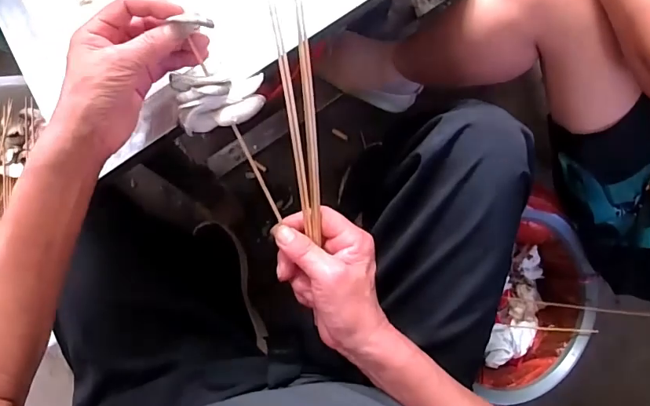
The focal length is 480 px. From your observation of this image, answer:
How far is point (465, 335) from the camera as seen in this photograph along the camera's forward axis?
43.4 cm

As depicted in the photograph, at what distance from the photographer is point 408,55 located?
2.006ft

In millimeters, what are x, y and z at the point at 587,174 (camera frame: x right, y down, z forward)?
(323, -26, 521)

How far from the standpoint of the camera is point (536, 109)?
0.847 m

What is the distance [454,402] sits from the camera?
36.7 centimetres

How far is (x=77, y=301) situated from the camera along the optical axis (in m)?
0.410

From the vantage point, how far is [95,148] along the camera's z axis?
12.13 inches

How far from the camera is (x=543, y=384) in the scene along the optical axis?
60.1 cm

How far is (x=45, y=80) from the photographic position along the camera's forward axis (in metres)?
0.384

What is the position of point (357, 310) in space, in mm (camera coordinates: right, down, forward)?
(28, 84, 376)

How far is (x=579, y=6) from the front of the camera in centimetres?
37.7

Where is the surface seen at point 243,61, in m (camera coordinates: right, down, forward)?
(-0.065, -0.117, 0.385)
